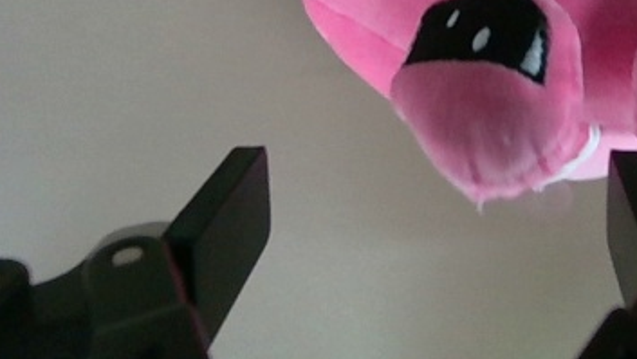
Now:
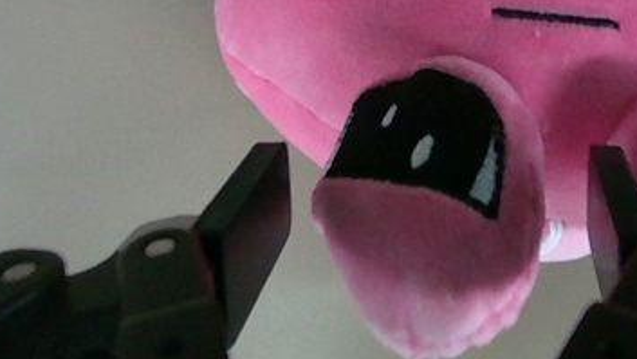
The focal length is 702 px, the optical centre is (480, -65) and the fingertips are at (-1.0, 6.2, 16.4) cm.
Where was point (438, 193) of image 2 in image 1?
[495, 65]
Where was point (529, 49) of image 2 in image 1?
out of view
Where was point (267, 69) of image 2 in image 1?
[345, 5]
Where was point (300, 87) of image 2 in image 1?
[374, 17]
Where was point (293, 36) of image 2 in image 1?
out of view
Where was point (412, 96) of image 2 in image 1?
[471, 3]
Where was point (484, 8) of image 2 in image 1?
out of view
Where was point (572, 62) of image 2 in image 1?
out of view
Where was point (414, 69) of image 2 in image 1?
out of view
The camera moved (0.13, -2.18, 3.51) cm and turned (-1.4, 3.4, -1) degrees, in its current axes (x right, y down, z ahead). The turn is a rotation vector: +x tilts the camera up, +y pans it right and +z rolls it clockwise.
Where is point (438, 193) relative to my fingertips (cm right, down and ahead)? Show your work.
In image 1: (495, 65)
Lens distortion: small
Without the rotation = (495, 65) rotated by (1.4, -3.4, 1) degrees = (451, 47)
Parallax in y = 47 - 193 = -146 px
Pixels from centre = 47 - (-65) = 112 px
Depth = (focal length · move down - pixels from centre · move ahead) / parallax = (702 · (-2.18) - 112 · 3.51) / (-146) = (-1530.36 - 393.12) / (-146) = -1923.48 / (-146) = 13.2 cm
Right of the camera = (x - centre x) · depth / focal length = (438 - 480) · 13.2 / 702 = -0.8 cm
Down from the camera = (y - centre y) · depth / focal length = (193 - (-65)) · 13.2 / 702 = 4.9 cm
Offset = (right, down, depth) - fingertips = (-0.8, 4.9, 13.2) - (-1.0, 6.2, 16.4) = (0.2, -1.3, -3.2) cm
Would the fingertips close on that exact spot? maybe
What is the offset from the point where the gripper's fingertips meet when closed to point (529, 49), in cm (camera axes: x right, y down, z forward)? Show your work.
In image 1: out of view, so can't triangulate
Depth ≈ 18.5 cm
Right of the camera = (x - centre x) · depth / focal length = (529 - 480) · 18.5 / 702 = 1.3 cm
Down from the camera = (y - centre y) · depth / focal length = (49 - (-65)) · 18.5 / 702 = 3.0 cm
Offset = (right, down, depth) - fingertips = (1.3, 3.0, 18.5) - (-1.0, 6.2, 16.4) = (2.3, -3.2, 2.1) cm
Would the fingertips close on that exact spot? no
